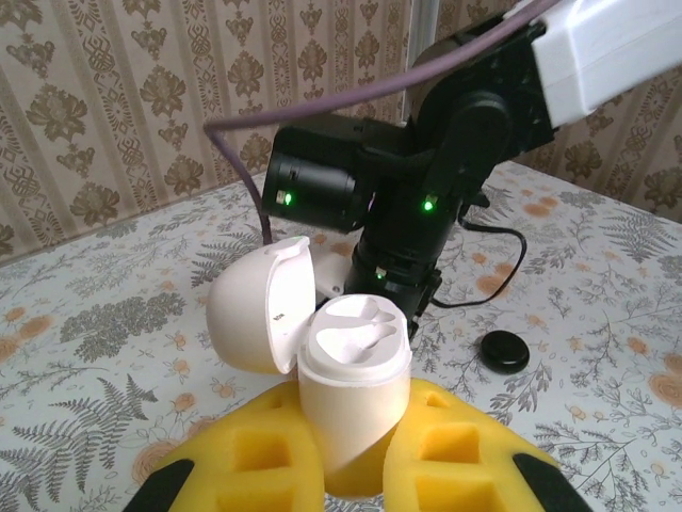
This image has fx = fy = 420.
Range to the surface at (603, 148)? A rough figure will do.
73cm.

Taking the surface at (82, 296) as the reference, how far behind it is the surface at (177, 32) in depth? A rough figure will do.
9cm.

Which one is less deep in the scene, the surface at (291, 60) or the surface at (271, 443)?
The surface at (271, 443).

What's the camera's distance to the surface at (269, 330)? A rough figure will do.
7cm.

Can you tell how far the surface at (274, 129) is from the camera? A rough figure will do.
78cm.

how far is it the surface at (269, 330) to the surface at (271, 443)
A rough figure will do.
2cm.

